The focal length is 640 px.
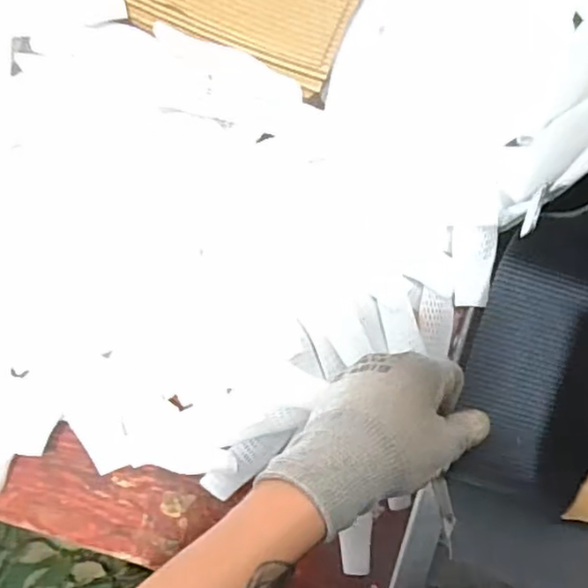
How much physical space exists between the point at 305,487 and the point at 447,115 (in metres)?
0.24

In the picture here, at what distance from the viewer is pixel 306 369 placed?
42.0 centimetres

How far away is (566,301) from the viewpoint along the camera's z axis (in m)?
0.36

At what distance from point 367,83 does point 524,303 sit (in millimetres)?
158

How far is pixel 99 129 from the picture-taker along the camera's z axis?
420mm

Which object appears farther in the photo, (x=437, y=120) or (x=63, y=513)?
(x=63, y=513)

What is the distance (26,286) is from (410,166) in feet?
0.83

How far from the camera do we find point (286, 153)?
15.64 inches

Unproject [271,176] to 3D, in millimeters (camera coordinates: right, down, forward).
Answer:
(-10, -67, 402)

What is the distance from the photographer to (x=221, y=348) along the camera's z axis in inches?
16.90

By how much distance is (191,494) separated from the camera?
448 mm

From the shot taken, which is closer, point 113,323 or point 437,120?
point 437,120

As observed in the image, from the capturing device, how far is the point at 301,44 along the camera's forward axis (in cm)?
38.3

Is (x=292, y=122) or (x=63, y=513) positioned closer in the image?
(x=292, y=122)

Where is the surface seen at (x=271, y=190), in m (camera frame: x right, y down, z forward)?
(-0.011, -0.059, 0.405)

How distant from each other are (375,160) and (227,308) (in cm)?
13.2

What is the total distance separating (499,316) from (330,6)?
7.72 inches

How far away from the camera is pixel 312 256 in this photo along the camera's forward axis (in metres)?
0.41

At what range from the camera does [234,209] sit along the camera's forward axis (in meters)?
0.41

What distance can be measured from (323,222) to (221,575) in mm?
217

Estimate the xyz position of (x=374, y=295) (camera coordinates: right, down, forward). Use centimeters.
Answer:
(5.3, 0.2, 41.1)
